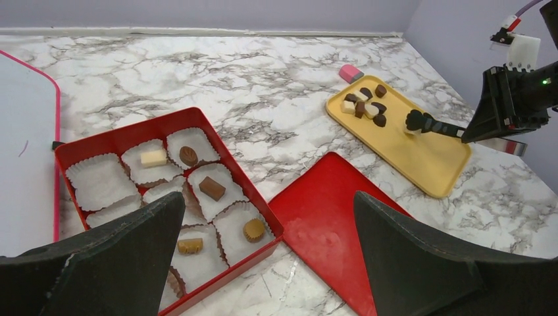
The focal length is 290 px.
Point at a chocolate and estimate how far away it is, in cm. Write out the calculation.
Position in the image: (210, 187)
Endpoints: (201, 181), (222, 195)
Size in the image = √((222 − 201)² + (195 − 181)²) = 25 px
Actual size ≈ 3.8 cm
Depth = focal length × actual size ÷ size in the image = 290 × 3.8 ÷ 25 = 44.1 cm
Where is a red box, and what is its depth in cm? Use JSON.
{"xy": [115, 141], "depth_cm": 40.5}
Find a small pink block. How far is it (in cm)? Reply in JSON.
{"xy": [349, 72], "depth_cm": 69.5}
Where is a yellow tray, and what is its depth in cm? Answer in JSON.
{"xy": [429, 156], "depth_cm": 61.0}
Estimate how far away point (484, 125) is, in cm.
45.0
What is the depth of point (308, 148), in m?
0.541
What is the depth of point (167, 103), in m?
0.520
